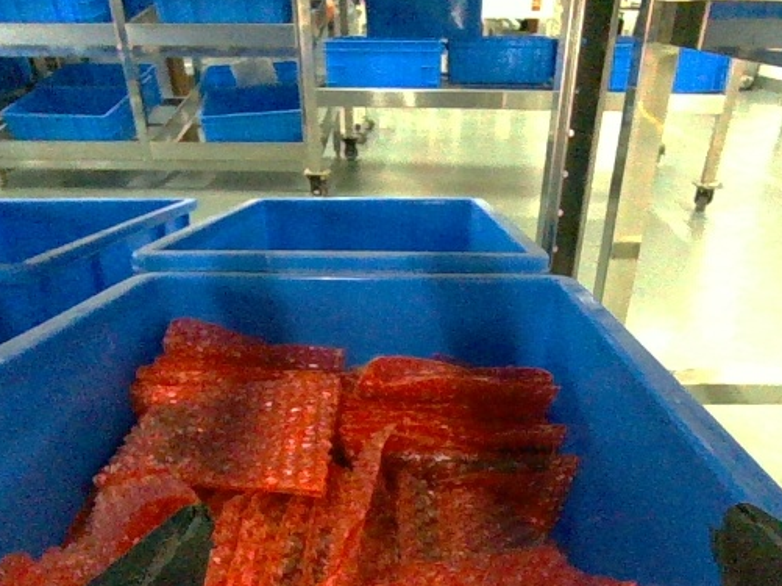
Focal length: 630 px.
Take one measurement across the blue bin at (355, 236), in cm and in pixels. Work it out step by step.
Real span ≈ 35.1 cm
Edge pixels: (167, 236), (526, 236)
Apparent span = 526 - 167 = 359 px
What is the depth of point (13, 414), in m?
0.324
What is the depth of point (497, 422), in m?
0.422
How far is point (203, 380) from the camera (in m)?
0.450
